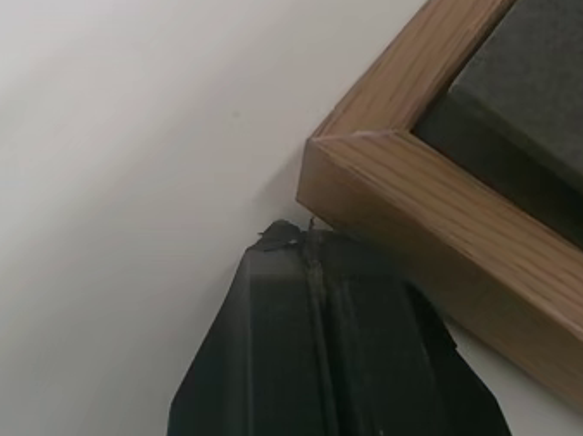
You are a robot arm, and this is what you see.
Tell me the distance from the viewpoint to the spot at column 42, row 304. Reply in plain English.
Depth: 3.9 in.
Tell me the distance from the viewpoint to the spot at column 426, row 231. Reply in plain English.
Depth: 3.2 in.
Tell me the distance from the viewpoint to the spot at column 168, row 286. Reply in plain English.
Depth: 4.0 in.
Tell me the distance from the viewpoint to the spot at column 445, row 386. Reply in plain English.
Depth: 2.5 in.
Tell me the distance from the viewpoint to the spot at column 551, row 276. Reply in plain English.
Depth: 3.1 in.
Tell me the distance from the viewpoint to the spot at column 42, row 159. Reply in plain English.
Depth: 4.3 in.
